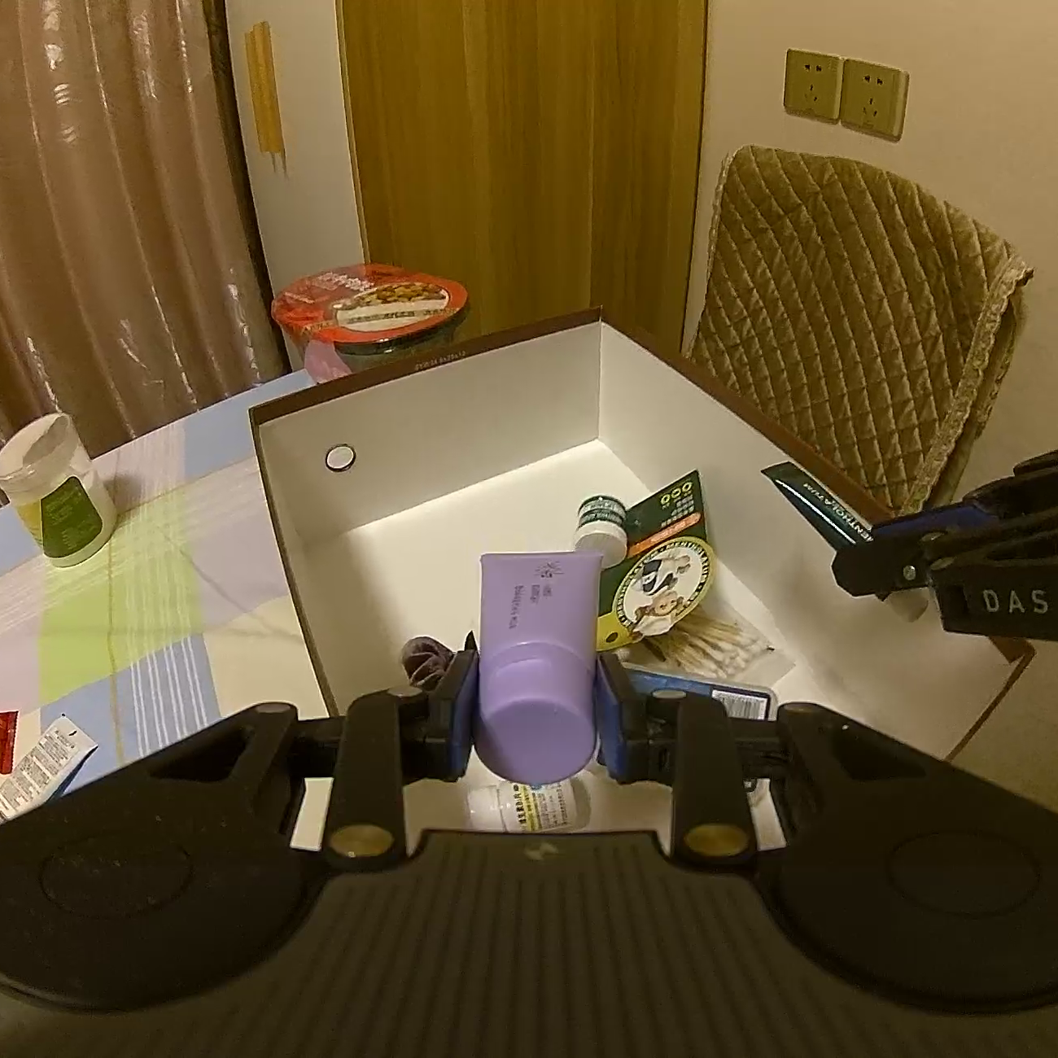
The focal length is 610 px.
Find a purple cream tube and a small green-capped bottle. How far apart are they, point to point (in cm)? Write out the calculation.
Purple cream tube: at (533, 652), depth: about 13.0 cm
Small green-capped bottle: at (601, 521), depth: about 35.2 cm
Offset in the image plane: about 4.6 cm
Depth offset = 35.2 - 13.0 = 22.2 cm
Distance = sqrt(offset in the image plane^2 + depth offset^2) = sqrt(4.6^2 + 22.2^2) = 22.7 cm
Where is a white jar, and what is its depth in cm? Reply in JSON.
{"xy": [56, 489], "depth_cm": 34.9}
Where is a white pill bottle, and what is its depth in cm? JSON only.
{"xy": [533, 806], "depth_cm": 25.3}
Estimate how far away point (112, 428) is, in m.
1.227
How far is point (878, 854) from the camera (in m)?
0.052
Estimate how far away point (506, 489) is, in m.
0.432
